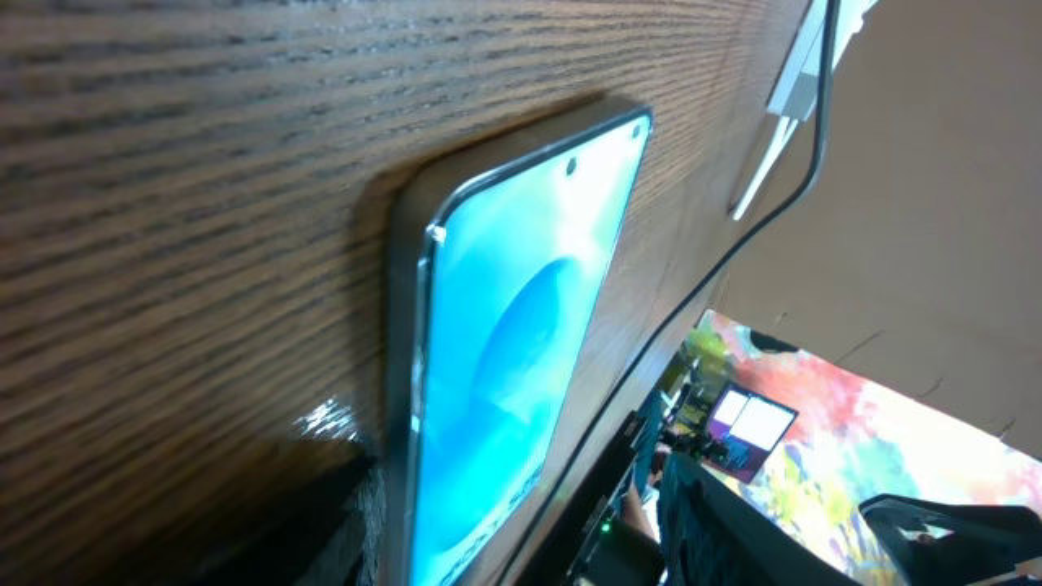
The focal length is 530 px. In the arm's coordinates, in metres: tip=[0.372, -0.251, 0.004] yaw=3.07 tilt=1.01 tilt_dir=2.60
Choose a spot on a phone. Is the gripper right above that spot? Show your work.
Phone: pixel (508, 214)
Where the gripper would land: (453, 435)
Error right in the image ≈ 0.018 m
Error up in the image ≈ 0.042 m
Image right, in the arm's axes = (cos(yaw), sin(yaw)) = (cos(3.07), sin(3.07)) = (-0.997, 0.072)
Image up, in the arm's axes = (-sin(yaw), cos(yaw)) = (-0.072, -0.997)
Move = error right · image right + error up · image up = 0.018 · (-0.997, 0.072) + 0.042 · (-0.072, -0.997) = (-0.021, -0.041) m
Target = tip + move = (0.372, -0.251) + (-0.021, -0.041) = (0.351, -0.292) m
Distance to move = √((-0.021)² + (-0.041)²) = 0.046 m
Lined up (within 0.02 m)? 0.046 ≥ 0.02, so no
